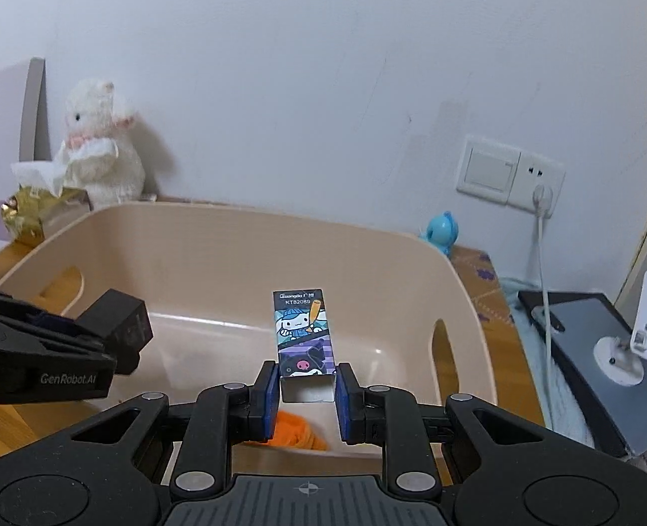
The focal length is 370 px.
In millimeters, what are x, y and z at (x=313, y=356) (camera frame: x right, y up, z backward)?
(-4, -35, -137)

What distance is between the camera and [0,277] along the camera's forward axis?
36.4 centimetres

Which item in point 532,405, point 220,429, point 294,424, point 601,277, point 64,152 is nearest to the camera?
point 220,429

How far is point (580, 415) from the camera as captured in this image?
0.366 m

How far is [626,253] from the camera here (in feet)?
1.736

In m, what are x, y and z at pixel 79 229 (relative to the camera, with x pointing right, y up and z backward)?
(-0.202, 0.031, -0.263)

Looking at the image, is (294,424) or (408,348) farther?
(408,348)

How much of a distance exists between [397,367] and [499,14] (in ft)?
1.608

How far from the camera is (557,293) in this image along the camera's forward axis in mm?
555

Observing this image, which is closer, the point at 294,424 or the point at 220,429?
the point at 220,429

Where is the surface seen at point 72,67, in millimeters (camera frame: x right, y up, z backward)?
(-466, 379, -519)

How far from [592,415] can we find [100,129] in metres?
0.799

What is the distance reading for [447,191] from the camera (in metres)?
0.551

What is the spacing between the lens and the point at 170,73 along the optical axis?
0.517m

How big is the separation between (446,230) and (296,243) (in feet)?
0.876

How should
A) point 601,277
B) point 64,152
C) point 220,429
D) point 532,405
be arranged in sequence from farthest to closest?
point 601,277, point 64,152, point 532,405, point 220,429

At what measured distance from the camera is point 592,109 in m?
0.434

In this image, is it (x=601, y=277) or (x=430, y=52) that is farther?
(x=601, y=277)

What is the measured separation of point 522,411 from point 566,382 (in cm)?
19.0

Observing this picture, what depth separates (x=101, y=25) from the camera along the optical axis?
0.475m

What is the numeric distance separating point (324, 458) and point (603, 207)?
0.637m

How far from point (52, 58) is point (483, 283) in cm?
86.8

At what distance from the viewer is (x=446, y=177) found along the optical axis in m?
0.541
